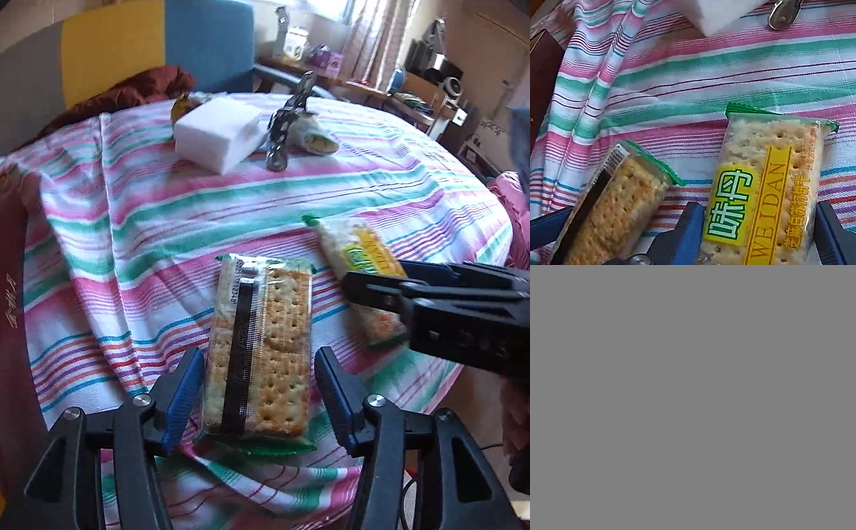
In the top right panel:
How much distance separates the camera from the spot at pixel (x=659, y=203)?
roughly 0.144 meters

how far behind the spot at pixel (x=689, y=139), depth-wise, is the spot at pixel (x=597, y=112)?
roughly 0.061 meters

camera to the spot at pixel (x=804, y=112) distance pls
roughly 0.148 meters

From the camera's point of view, is the spot at pixel (x=784, y=89) more than 0.1 meters away? Answer yes or no.
yes

Give me the range from the camera to the spot at pixel (x=838, y=38).
roughly 0.169 meters

Please give distance of the spot at pixel (x=714, y=224) from the spot at pixel (x=597, y=112).
roughly 0.158 meters

depth from camera for the spot at pixel (x=714, y=224)
roughly 0.114 meters

